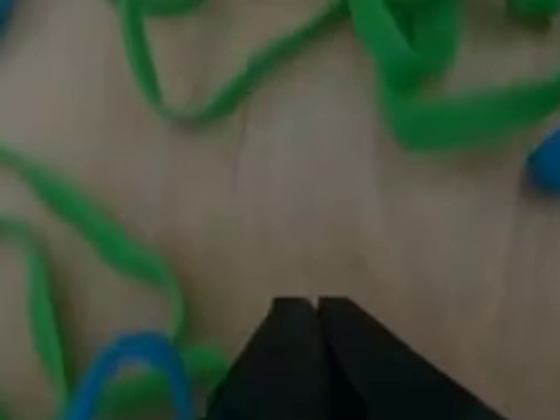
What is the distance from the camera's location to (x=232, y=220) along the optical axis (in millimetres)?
128

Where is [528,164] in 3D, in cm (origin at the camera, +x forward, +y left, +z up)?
(11.9, -3.5, 0.7)

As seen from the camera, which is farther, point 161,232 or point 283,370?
point 161,232

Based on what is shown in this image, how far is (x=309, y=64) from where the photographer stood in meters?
0.130

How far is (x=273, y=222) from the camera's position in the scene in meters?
0.127

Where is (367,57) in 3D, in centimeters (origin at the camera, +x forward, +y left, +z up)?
(12.9, -1.4, 2.4)

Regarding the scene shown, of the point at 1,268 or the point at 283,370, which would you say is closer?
the point at 283,370

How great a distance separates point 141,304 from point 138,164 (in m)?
0.022

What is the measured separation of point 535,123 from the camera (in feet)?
0.406

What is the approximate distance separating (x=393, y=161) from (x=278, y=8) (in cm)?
3.1

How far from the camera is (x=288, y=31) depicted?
5.16 inches

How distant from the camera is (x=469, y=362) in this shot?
4.72 inches

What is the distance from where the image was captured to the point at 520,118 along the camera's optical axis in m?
0.118

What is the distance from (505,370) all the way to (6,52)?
0.095m

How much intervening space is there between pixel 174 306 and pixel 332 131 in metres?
0.036

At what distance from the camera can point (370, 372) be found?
0.083 metres

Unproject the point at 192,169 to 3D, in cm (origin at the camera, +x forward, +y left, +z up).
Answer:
(13.0, 1.4, 0.6)

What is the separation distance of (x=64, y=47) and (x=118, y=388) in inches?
2.24

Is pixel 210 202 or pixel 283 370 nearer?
pixel 283 370

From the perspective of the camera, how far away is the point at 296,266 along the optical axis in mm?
126

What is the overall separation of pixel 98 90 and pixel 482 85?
6.1 cm
